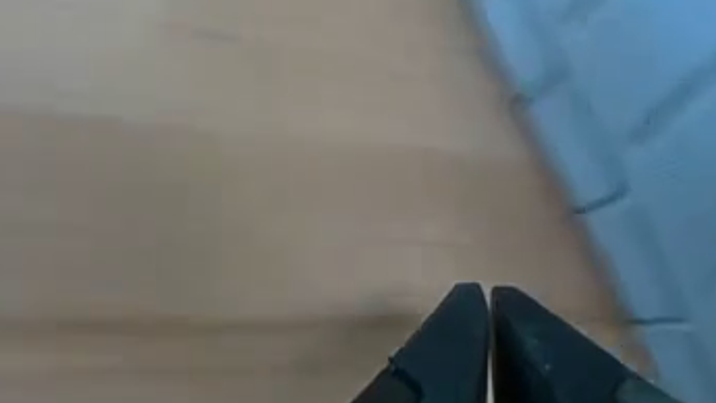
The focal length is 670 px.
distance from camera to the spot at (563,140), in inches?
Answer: 5.2
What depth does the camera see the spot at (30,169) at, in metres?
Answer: 0.109
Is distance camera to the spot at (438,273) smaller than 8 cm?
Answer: Nope.
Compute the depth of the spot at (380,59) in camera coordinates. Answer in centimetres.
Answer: 13.1
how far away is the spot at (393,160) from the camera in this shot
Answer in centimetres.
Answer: 12.6
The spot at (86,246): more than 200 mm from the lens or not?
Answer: Nope.
